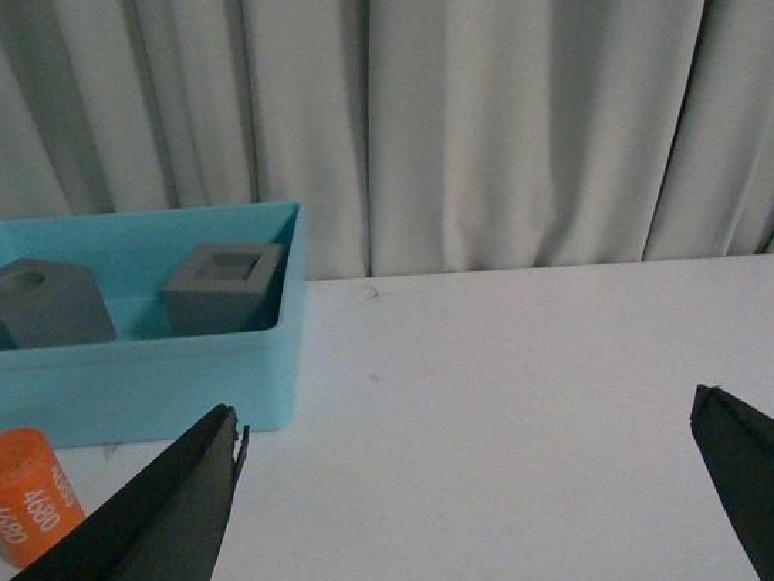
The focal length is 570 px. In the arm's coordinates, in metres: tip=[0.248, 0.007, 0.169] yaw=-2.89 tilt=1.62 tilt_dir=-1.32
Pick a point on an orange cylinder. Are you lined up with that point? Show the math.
Orange cylinder: at (13, 478)
Going straight down, the gripper lands: below the picture
Gap right in the picture ~ -0.232 m
Gap up in the picture ~ 0.154 m
Picture right, in the arm's axes = (cos(yaw), sin(yaw)) = (cos(-2.89), sin(-2.89)) = (-0.969, -0.249)
Picture up, in the arm's axes = (-sin(yaw), cos(yaw)) = (0.249, -0.969)
Move = gap right * picture right + gap up * picture up = -0.232 * (-0.969, -0.249) + 0.154 * (0.249, -0.969) = (0.263, -0.091) m
Goal = tip + move = (0.248, 0.007) + (0.263, -0.091) = (0.511, -0.084) m
Length of the move = sqrt(0.263**2 + (-0.091)**2) = 0.278 m
Lined up (within 0.02 m)? 0.278 >= 0.02, so no
